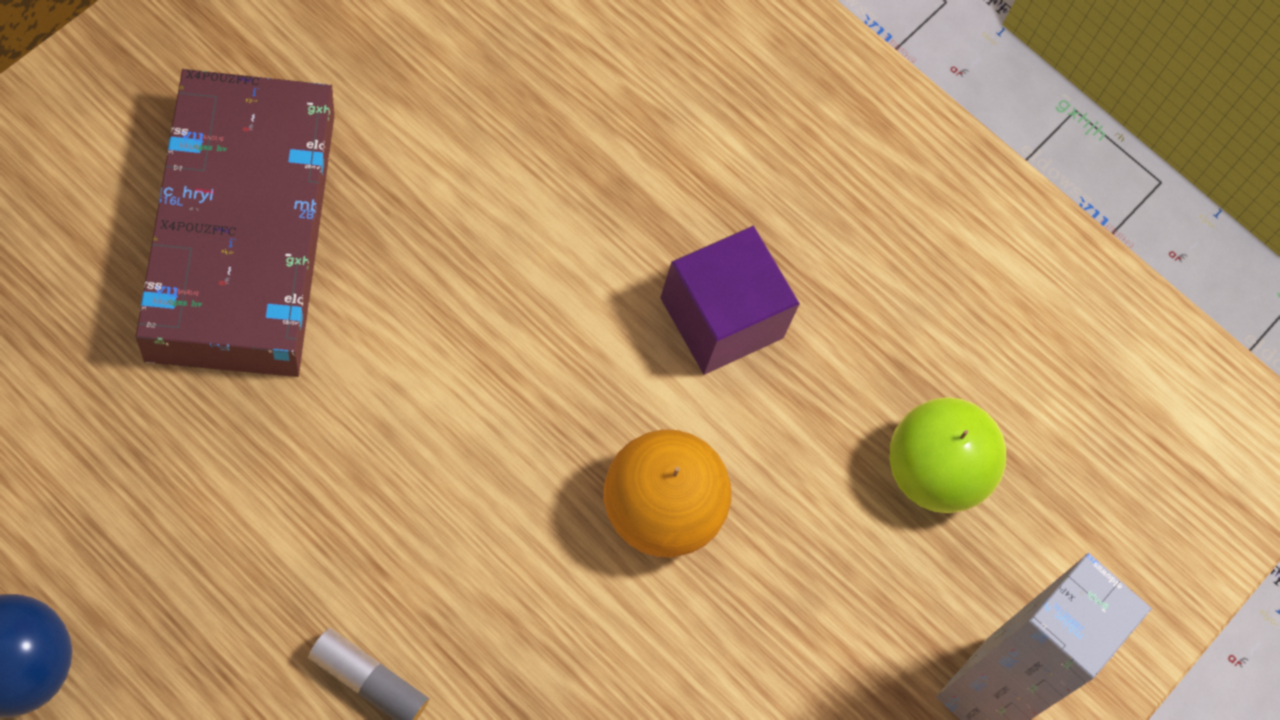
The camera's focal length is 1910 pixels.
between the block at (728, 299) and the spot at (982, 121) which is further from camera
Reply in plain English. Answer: Looks like the spot at (982, 121).
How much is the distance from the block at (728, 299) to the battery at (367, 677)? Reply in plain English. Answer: Estimated: 0.305 meters.
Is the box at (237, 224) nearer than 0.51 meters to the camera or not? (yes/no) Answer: no
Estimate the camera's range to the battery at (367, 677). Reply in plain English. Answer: Maybe 1.067 meters.
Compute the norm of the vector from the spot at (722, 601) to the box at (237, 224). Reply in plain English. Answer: About 0.366 meters, straight-line.
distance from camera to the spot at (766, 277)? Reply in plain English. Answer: The depth is 1.146 meters.
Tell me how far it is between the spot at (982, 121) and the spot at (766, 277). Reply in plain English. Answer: 1.242 meters or so.
